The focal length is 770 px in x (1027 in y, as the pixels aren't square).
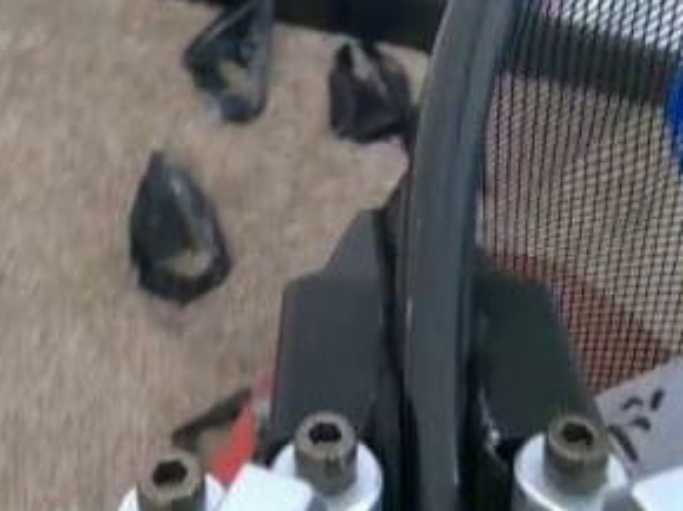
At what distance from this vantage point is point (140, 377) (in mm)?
395

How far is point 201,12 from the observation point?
0.48 meters

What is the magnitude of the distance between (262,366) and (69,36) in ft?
0.58

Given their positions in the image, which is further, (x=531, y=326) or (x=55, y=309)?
(x=55, y=309)

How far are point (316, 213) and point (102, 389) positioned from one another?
160 millimetres

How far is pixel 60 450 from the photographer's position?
0.36 meters

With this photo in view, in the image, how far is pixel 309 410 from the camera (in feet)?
0.33

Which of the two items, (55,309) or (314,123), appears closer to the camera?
(55,309)

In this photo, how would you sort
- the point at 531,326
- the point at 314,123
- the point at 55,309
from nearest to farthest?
the point at 531,326, the point at 55,309, the point at 314,123

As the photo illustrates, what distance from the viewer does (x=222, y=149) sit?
460 millimetres

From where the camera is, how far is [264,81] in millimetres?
486

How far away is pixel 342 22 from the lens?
0.52 metres

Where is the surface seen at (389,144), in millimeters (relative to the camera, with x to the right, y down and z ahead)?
(33, -57, 526)

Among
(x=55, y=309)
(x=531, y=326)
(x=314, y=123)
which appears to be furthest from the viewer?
(x=314, y=123)

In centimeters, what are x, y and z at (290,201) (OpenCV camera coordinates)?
(-3.1, -2.5, 47.3)

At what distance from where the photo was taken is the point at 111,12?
1.470 ft

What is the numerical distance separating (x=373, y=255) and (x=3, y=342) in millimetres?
296

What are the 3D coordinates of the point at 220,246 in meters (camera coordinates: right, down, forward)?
(-0.070, -0.004, 0.439)

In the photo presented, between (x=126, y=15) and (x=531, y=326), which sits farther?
(x=126, y=15)

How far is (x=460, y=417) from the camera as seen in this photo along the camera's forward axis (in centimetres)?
10.3

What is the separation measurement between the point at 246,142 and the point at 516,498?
39.3 centimetres

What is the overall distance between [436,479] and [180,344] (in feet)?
1.07

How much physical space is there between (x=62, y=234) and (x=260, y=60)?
0.498 feet
